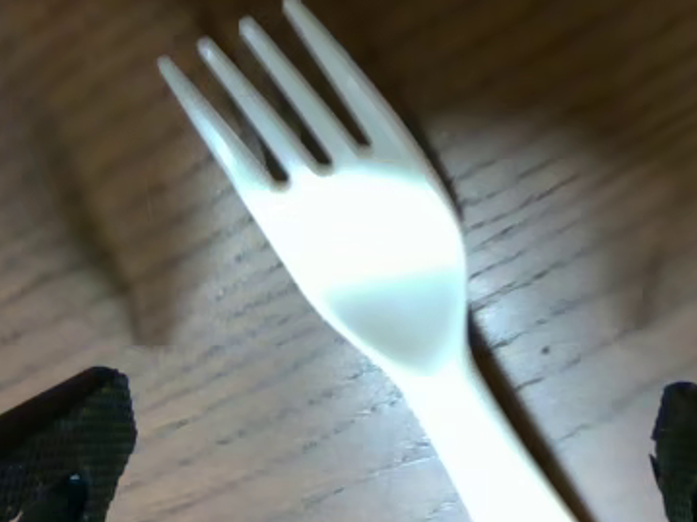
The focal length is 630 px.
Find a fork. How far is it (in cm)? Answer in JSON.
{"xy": [358, 220], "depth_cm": 9.0}
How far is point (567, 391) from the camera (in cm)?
11.1
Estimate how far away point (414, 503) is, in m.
0.125
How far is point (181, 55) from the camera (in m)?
0.082
